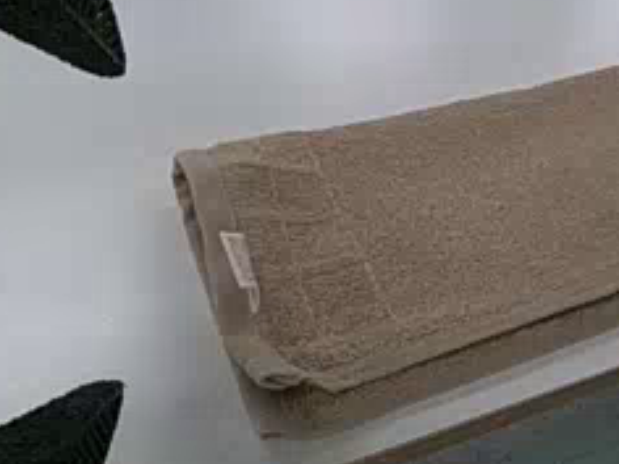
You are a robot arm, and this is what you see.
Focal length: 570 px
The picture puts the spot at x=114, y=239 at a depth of 29.1 cm.
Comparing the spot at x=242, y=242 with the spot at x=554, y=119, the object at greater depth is the spot at x=554, y=119.
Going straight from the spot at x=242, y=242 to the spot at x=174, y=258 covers 5.8 cm.
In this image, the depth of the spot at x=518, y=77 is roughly 39.5 cm.
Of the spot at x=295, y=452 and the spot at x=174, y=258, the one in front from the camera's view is the spot at x=295, y=452.
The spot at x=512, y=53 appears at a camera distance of 42.4 cm.
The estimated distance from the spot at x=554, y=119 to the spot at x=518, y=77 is 7.0 cm.
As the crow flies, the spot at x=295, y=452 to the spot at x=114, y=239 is 14.6 cm.
